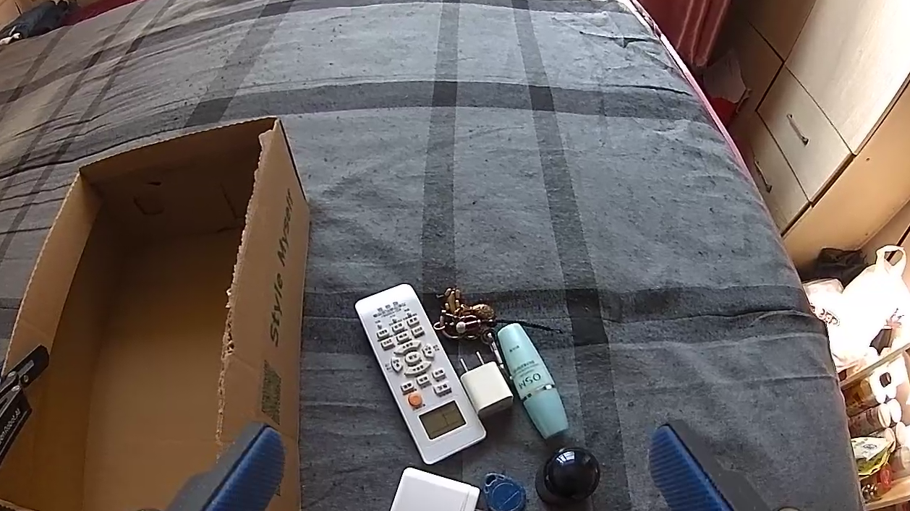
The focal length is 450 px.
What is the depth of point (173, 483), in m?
0.260
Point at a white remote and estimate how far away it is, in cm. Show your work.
Pixel: (440, 420)
Edges: (389, 385), (446, 357)
Span in the image = √((446 - 389)² + (385 - 357)²) = 64 px
Actual span ≈ 4.5 cm
Depth = focal length · actual span / span in the image = 450 · 4.5 / 64 = 31.6 cm
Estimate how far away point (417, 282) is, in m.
0.359
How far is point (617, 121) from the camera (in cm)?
48.6
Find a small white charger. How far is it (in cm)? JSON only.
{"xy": [432, 508], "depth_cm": 25.2}
